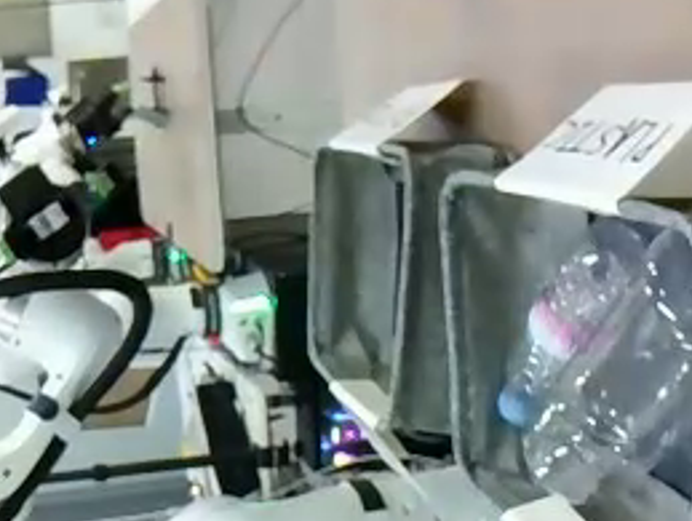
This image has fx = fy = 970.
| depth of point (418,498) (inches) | 38.7 |
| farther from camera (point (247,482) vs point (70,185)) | point (247,482) |
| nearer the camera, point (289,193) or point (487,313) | point (487,313) |
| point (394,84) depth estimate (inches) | 38.4 |
